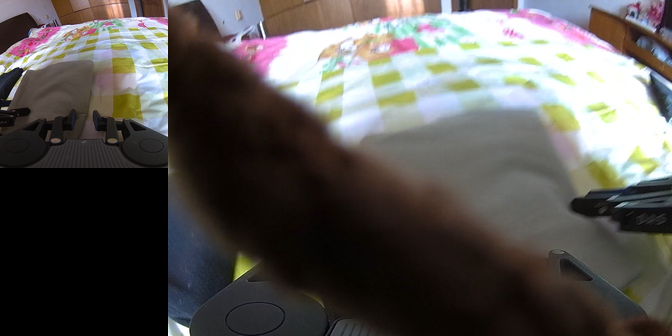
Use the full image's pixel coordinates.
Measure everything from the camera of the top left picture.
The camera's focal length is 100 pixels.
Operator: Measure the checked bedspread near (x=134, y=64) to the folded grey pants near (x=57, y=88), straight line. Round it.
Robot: 19 cm
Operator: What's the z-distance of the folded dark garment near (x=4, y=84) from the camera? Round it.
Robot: 32 cm
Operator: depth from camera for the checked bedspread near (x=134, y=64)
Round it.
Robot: 21 cm
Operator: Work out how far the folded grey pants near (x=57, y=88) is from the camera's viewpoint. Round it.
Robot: 19 cm
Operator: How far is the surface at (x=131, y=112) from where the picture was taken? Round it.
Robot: 14 cm
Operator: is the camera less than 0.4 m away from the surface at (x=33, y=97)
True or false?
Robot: true
